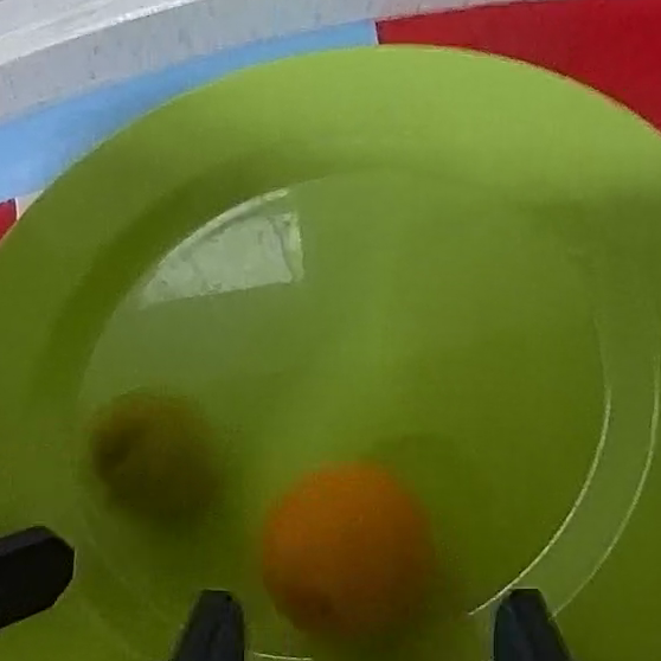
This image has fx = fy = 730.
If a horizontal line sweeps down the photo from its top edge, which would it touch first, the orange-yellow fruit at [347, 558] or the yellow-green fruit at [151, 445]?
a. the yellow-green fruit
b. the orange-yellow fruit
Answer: a
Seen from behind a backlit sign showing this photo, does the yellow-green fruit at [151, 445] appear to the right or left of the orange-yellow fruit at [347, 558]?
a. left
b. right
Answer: b
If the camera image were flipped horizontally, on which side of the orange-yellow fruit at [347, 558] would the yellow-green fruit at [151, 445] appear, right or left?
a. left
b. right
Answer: b
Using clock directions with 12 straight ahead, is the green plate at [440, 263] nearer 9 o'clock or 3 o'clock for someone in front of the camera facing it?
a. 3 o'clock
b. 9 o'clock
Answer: b
